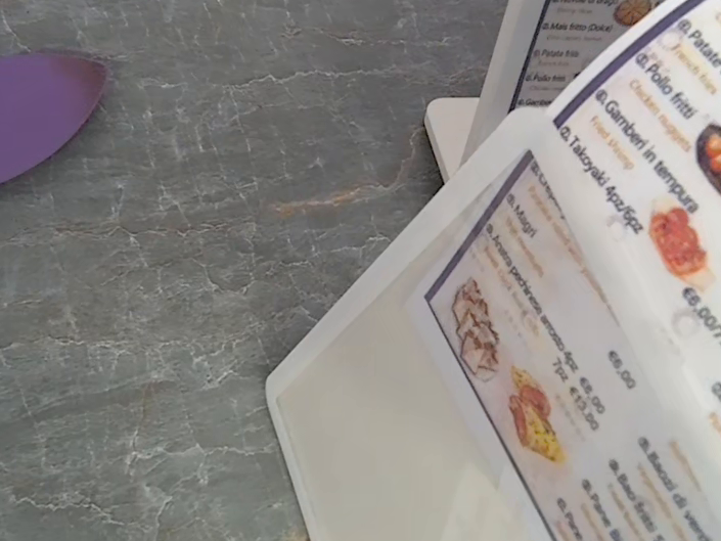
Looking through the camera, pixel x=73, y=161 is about 38.4 centimetres away.
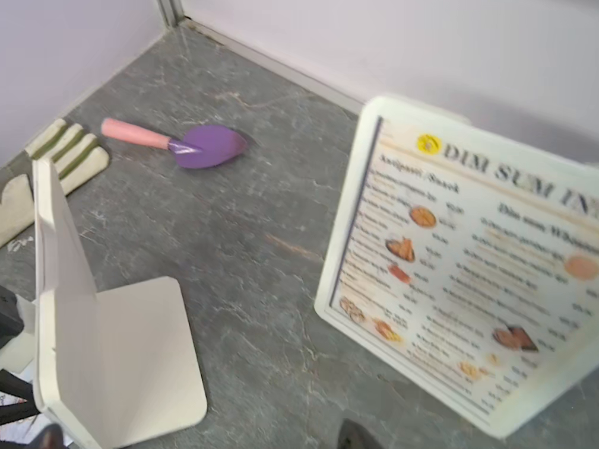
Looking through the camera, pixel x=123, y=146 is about 53.9 centimetres away.
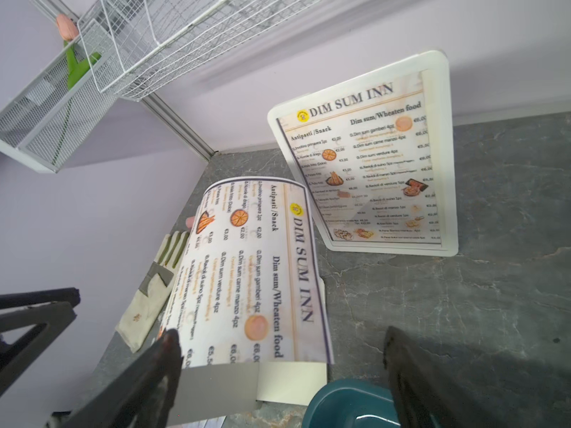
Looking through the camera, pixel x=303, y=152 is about 27.7 centimetres away.
